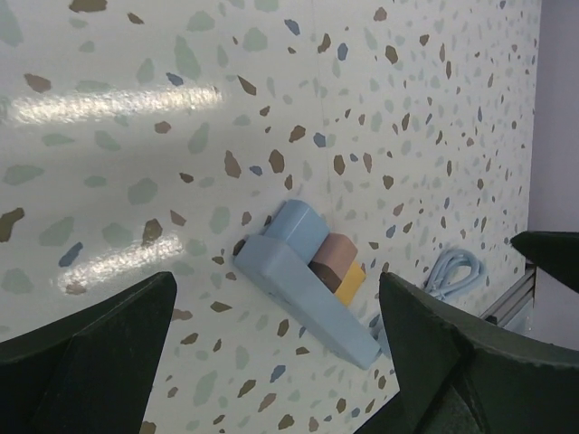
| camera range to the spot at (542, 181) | 65 cm |
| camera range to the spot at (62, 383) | 7 cm |
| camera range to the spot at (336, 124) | 32 cm |
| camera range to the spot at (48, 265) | 19 cm |
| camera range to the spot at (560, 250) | 21 cm |
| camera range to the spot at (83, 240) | 20 cm |
